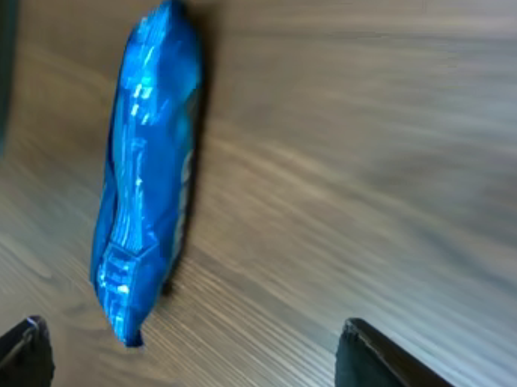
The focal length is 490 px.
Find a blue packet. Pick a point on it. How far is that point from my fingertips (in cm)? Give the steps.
Where the fingertips would meet: at (190, 344), depth ≈ 9.5 cm
Blue packet: at (140, 225), depth ≈ 25.8 cm
Forward = object depth - fingertip depth = 25.8 - 9.5 = 16.3 cm
Right of the fingertips ≈ -2.7 cm
Down from the fingertips ≈ -0.3 cm
Straight-line distance = sqrt(forward^2 + right^2 + down^2) = sqrt(16.3^2 + (-2.7)^2 + (-0.3)^2) = 16.5 cm
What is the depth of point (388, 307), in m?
0.211
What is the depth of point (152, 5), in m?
0.285
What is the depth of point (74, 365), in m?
0.376
